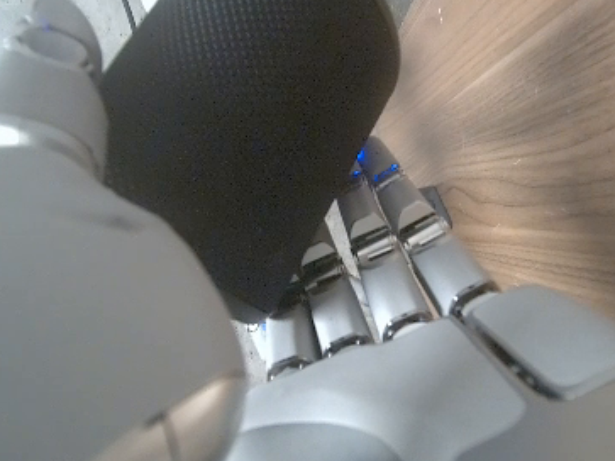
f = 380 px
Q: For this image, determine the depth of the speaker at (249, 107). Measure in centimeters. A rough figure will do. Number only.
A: 9
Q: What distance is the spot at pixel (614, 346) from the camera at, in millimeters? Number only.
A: 57
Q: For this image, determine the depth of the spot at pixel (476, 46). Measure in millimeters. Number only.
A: 288
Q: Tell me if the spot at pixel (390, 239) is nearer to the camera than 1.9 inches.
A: No.
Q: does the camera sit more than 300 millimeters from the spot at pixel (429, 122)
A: Yes.
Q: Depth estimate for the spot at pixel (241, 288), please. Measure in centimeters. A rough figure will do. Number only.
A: 10
